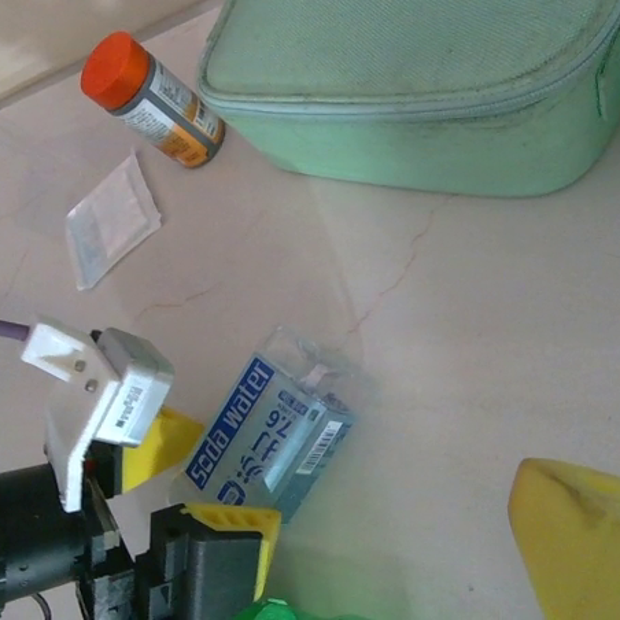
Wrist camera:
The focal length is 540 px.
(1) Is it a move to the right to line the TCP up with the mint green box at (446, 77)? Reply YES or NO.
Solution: YES
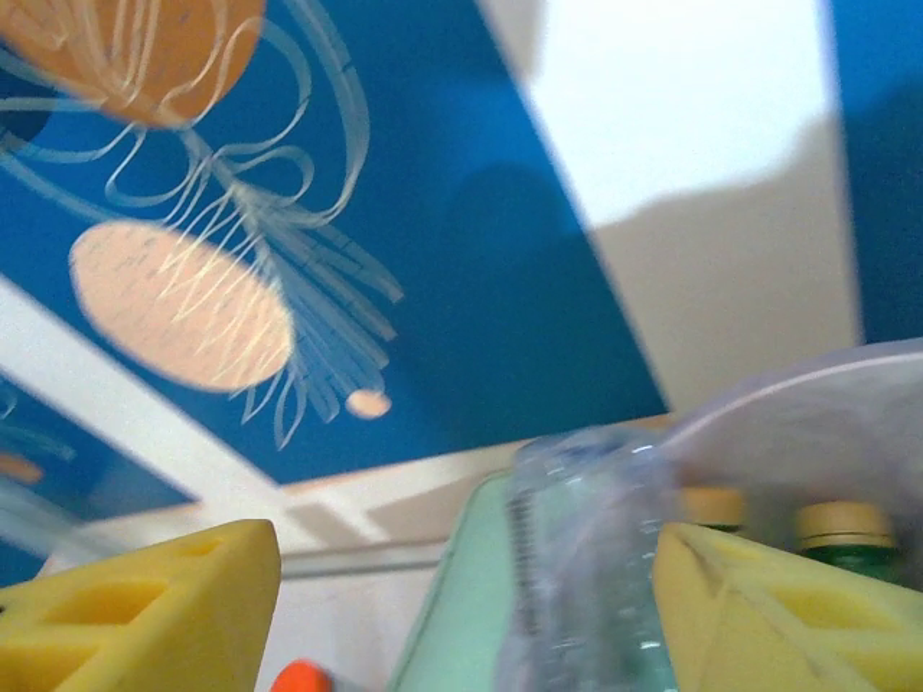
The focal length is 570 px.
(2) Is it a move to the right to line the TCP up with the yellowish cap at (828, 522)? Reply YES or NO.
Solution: YES
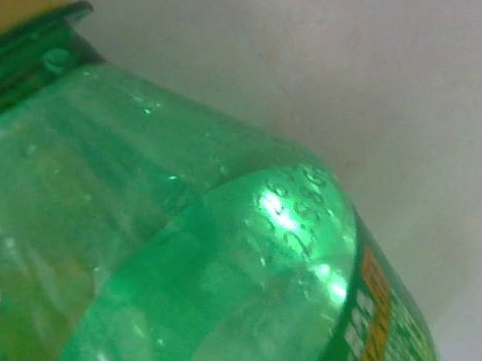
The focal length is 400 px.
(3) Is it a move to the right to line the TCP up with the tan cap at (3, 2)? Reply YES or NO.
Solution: NO
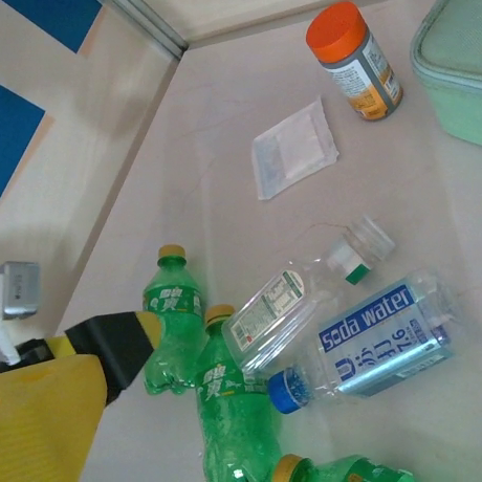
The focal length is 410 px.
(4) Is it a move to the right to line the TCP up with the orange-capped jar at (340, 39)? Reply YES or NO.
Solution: YES
